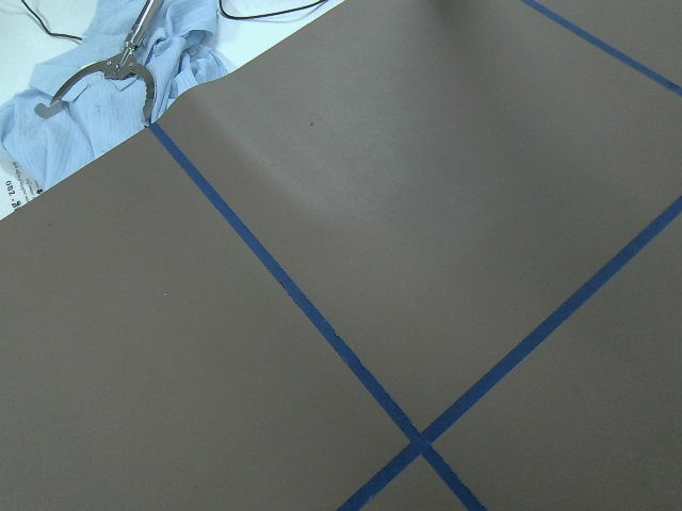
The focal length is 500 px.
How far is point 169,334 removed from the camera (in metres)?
0.403

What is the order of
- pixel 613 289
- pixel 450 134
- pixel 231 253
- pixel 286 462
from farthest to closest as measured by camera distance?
pixel 450 134, pixel 231 253, pixel 613 289, pixel 286 462

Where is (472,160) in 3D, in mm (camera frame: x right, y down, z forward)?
(118, -89, 448)

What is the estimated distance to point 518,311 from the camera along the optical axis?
384 mm

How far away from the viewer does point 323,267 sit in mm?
416

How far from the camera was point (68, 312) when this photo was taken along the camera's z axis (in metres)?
0.420

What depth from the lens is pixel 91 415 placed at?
0.380 metres

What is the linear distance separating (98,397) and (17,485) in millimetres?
81

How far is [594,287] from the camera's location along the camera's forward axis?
386 millimetres

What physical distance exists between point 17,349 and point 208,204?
198 millimetres

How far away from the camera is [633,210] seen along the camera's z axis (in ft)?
1.350

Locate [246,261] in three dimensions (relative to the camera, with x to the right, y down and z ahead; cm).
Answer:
(-8.1, 0.2, 42.5)

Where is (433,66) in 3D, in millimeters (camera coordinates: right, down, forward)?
(93, -194, 502)

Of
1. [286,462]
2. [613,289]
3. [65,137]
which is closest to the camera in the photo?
[286,462]

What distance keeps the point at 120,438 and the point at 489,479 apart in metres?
0.268

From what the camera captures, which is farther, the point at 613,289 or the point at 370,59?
the point at 370,59

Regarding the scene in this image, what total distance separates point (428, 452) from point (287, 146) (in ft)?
0.976

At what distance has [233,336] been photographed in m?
0.397

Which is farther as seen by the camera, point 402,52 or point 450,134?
point 402,52

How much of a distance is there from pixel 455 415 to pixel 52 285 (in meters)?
0.354

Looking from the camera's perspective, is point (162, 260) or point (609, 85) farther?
point (609, 85)

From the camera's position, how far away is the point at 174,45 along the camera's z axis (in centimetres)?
64.5

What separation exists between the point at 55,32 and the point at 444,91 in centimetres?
58.8
